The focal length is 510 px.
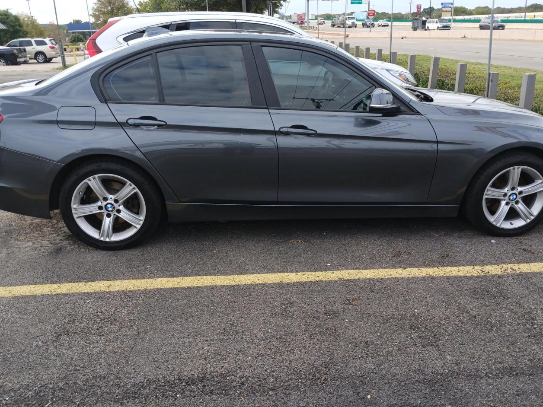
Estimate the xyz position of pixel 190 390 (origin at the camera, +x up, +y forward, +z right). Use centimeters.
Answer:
(-91, 249, -39)

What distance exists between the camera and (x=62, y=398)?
245cm

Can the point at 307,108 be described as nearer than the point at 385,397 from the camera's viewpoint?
No

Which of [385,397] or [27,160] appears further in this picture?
[27,160]

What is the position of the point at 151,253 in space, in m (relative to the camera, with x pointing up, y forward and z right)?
(-0.39, 4.06, -0.94)

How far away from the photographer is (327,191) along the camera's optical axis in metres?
4.00

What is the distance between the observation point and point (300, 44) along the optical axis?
400cm

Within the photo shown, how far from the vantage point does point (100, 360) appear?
2734 mm

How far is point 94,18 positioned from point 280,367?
70.0 meters

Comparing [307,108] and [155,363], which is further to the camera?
[307,108]

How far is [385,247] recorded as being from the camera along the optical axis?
4096 millimetres

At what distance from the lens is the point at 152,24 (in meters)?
8.53

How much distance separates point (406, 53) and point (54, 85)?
21.4 metres

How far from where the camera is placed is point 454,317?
3.08m

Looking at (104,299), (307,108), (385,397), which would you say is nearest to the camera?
(385,397)

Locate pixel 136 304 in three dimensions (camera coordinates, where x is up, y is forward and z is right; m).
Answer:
(-0.64, 3.28, -0.85)

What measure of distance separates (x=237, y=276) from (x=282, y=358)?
3.34ft

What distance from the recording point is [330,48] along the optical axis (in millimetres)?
4044

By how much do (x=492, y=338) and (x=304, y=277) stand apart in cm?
128

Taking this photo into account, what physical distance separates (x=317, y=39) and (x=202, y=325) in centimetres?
282

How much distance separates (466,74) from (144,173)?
10512 mm

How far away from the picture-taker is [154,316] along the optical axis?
314 cm

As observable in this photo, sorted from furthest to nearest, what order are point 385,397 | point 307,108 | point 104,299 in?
point 307,108, point 104,299, point 385,397
